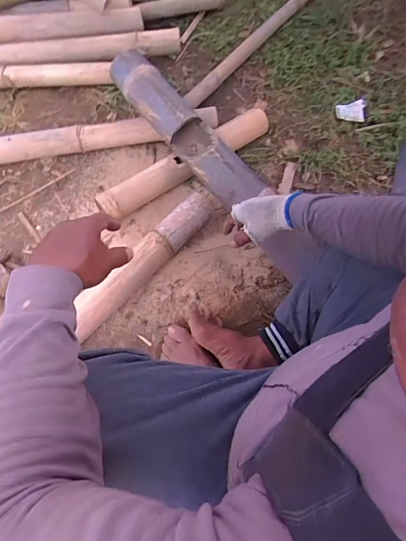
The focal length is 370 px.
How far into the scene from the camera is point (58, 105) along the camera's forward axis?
1.058m

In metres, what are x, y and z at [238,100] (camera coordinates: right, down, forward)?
(0.106, -0.505, 1.108)

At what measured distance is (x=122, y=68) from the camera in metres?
0.892

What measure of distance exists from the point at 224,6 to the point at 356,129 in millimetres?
648

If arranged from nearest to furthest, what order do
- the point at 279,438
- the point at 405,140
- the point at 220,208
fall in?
the point at 279,438 → the point at 220,208 → the point at 405,140

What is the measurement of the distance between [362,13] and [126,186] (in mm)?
1058

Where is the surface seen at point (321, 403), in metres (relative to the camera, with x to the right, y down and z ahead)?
(0.072, 0.081, 0.227)

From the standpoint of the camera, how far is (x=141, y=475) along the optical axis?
0.350m

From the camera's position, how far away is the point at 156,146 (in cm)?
100.1

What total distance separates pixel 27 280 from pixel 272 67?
1102 millimetres

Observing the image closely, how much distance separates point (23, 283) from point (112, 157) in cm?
72.1

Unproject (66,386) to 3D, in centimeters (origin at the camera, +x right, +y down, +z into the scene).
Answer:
(-11.3, 9.7, 31.0)

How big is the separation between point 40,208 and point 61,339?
0.714 metres

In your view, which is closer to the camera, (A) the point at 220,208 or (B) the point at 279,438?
(B) the point at 279,438

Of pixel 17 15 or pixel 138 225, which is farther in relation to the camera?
pixel 17 15

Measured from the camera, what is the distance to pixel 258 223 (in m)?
0.616

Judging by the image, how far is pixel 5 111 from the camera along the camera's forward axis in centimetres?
105.8

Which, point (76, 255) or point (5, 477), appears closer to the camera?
point (5, 477)

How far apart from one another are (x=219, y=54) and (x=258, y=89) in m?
0.188

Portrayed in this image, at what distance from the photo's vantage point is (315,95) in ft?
3.649

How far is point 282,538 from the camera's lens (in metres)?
0.151

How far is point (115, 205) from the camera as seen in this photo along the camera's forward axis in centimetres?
85.0

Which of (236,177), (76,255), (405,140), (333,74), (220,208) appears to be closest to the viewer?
(76,255)
